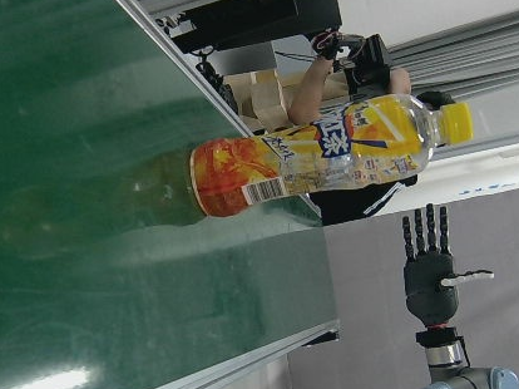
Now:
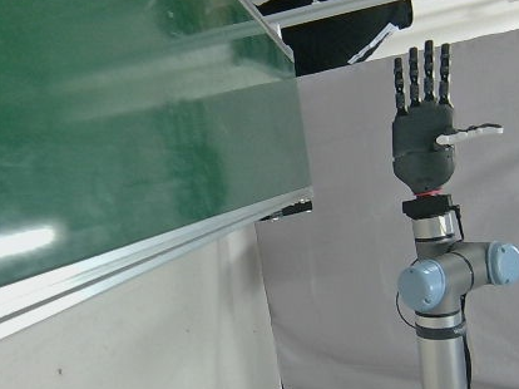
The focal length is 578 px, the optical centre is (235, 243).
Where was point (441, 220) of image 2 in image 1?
[449, 348]
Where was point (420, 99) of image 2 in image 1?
[425, 249]
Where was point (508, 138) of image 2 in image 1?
[504, 280]
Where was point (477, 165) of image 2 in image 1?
[479, 302]
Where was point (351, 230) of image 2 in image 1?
[373, 357]
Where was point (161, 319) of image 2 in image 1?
out of view
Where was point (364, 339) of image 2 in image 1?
out of view
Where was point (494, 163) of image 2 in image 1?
[494, 301]
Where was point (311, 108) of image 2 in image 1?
[335, 253]
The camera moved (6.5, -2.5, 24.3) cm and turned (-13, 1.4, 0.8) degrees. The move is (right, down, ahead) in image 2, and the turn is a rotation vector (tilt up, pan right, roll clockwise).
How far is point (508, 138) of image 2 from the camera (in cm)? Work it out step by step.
In image 1: (504, 280)
Lens distortion: small
Without the rotation = (504, 280) rotated by (13, -1.4, -0.8) degrees = (490, 145)
Disparity in x = 490 - 508 = -18 px
Pixels from centre = 490 - 235 = 255 px
Depth = (focal length * move right - pixels from centre * move ahead) / disparity = (578 * 6.5 - 255 * 24.3) / (-18) = (3757 - 6196.5) / (-18) = -2439.5 / (-18) = 135.5 cm
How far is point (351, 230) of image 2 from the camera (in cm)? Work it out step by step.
In image 1: (373, 357)
Lens distortion: small
Without the rotation = (373, 357) rotated by (13, -1.4, -0.8) degrees = (356, 222)
Disparity in y = 222 - 230 = -8 px, too small to triangulate
Estimated depth: about 143.2 cm
